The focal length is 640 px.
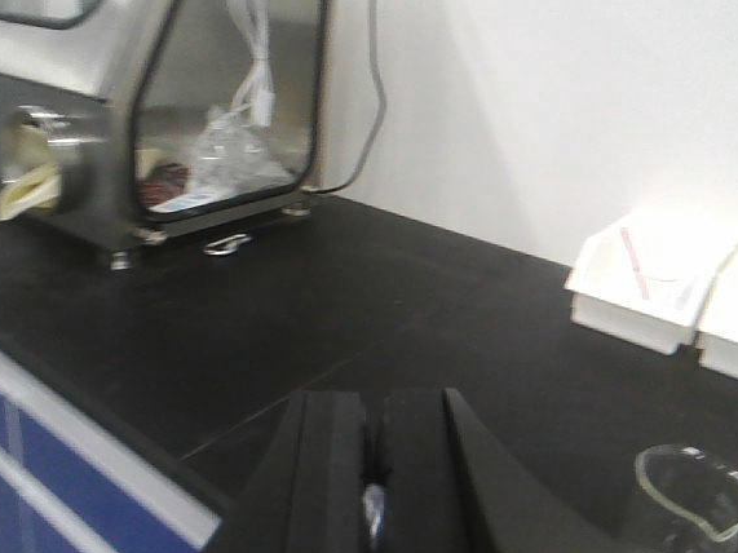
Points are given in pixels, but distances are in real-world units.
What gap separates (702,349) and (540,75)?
0.465 metres

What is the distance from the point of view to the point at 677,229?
2.985 feet

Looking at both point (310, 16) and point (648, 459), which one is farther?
point (310, 16)

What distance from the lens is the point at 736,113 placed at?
848 mm

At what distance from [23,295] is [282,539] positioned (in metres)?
0.808

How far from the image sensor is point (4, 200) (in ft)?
2.778

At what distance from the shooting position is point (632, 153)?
937 millimetres

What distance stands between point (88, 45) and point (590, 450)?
72.5 cm

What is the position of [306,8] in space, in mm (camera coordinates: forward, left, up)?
(1018, 99, 430)

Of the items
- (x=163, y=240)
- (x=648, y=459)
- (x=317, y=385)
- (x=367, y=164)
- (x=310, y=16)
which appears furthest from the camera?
(x=367, y=164)

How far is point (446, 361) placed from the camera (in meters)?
0.720

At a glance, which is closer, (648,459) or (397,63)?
(648,459)

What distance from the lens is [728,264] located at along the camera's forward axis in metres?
0.856

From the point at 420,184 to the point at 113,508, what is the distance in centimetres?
72.9

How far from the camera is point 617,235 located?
0.882 m

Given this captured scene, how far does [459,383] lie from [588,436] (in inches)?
5.38

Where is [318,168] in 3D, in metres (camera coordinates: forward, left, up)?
(1.199, 0.095, 0.204)

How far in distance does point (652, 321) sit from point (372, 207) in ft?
1.959

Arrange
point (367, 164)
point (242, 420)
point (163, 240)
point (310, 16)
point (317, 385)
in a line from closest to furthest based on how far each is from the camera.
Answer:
point (242, 420), point (317, 385), point (163, 240), point (310, 16), point (367, 164)

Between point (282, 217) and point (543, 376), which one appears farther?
point (282, 217)

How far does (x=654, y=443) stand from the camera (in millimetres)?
616

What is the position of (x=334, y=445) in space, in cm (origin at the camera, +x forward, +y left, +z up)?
(9.9, 0.5, -2.6)

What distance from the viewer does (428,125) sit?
3.642 ft
